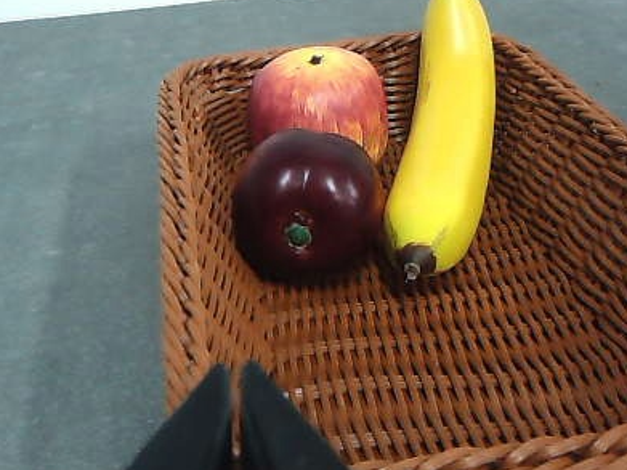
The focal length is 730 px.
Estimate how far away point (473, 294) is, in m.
0.308
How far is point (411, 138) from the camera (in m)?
0.340
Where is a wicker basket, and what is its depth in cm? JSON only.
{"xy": [554, 377], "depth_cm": 26.6}
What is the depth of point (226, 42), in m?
0.609
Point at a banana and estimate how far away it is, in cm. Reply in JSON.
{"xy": [436, 196], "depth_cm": 29.7}
